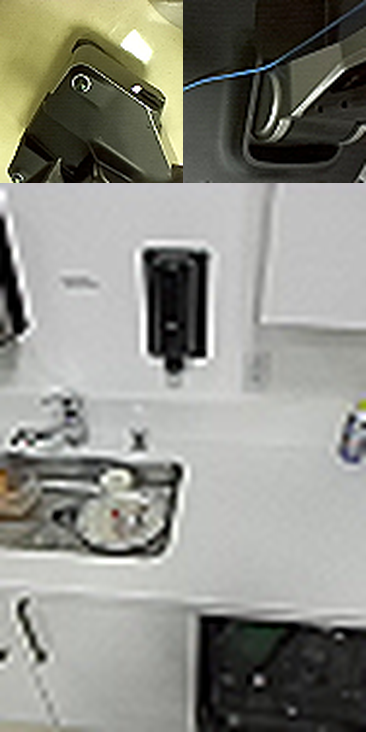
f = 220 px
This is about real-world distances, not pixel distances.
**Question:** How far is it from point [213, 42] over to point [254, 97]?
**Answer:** 11.0 cm.

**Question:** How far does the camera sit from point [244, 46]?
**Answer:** 36.1 cm.

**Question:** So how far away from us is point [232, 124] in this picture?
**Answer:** 34.5 cm.

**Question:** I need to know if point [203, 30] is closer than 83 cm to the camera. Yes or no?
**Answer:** Yes.

